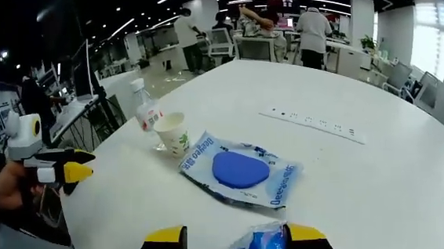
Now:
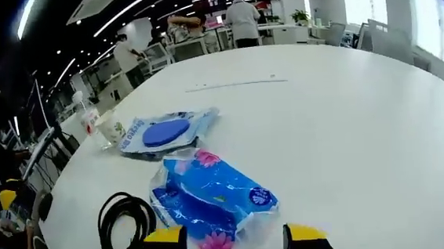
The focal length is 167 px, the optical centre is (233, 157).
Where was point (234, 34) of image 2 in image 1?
[302, 42]
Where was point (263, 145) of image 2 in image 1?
[335, 229]
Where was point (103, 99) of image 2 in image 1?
[154, 65]
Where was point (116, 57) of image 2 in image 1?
[176, 29]
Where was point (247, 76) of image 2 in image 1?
[327, 120]
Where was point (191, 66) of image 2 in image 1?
[262, 73]
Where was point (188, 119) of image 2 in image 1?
[268, 164]
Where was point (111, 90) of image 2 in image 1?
[163, 59]
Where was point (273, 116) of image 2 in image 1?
[348, 194]
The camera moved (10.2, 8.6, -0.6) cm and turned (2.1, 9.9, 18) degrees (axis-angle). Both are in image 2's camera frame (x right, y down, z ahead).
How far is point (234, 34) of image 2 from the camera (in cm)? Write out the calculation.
Same point in image 1: (302, 42)
Lens distortion: too large to triangulate
Depth ≈ 202.9 cm
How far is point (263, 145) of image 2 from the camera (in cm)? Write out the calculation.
Same point in image 1: (335, 229)
Lens distortion: too large to triangulate
Depth ≈ 22.8 cm
